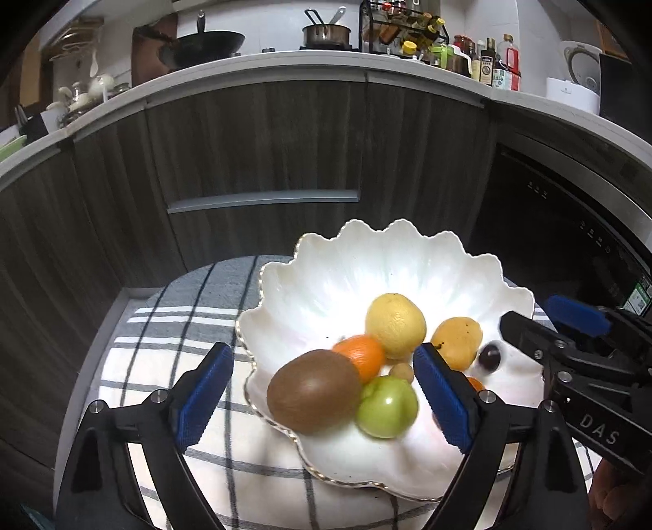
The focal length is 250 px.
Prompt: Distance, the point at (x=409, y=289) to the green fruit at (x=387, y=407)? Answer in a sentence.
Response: distance from the point at (x=409, y=289) to the green fruit at (x=387, y=407) is roughly 6.7 inches

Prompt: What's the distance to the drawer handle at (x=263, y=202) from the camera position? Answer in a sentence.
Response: From where the picture was taken, the drawer handle at (x=263, y=202) is about 26.4 inches away.

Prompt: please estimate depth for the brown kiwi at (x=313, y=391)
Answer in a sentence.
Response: The depth of the brown kiwi at (x=313, y=391) is 5.2 inches.

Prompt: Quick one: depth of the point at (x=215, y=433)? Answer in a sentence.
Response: The range from the camera to the point at (x=215, y=433) is 6.7 inches.

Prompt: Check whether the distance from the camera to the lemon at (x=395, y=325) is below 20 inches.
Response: Yes

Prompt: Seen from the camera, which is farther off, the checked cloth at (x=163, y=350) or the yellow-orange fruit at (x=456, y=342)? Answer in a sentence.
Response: Checking the checked cloth at (x=163, y=350) against the yellow-orange fruit at (x=456, y=342), the farther from the camera turns out to be the checked cloth.

